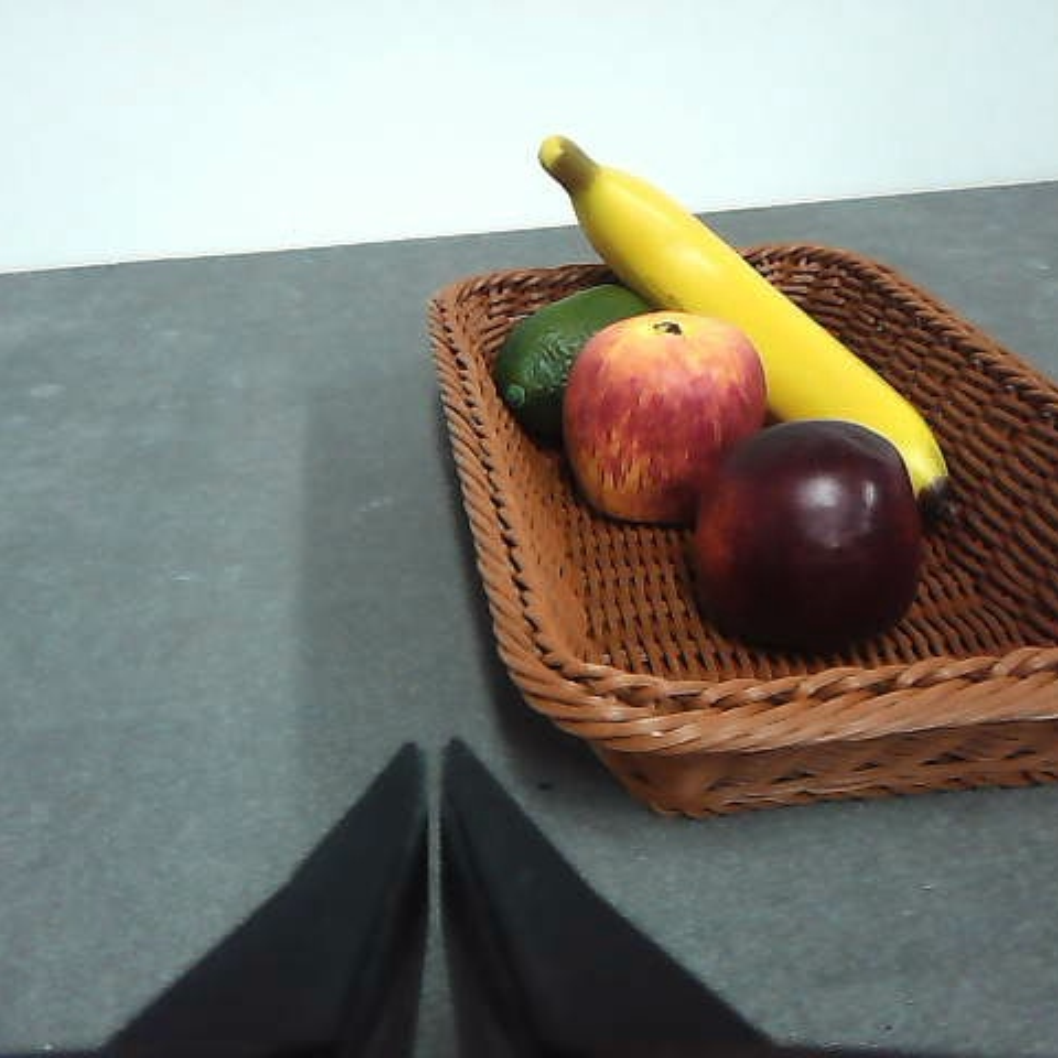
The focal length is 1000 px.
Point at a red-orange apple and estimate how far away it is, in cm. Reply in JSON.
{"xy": [666, 391], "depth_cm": 32.2}
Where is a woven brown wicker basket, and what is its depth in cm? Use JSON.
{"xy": [995, 688], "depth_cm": 21.1}
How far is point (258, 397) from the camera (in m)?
0.49
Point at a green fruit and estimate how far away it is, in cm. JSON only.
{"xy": [543, 342], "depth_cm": 39.0}
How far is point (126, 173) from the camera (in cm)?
65.8
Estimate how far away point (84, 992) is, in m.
0.23
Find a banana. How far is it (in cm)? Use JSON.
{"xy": [666, 254], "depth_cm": 39.6}
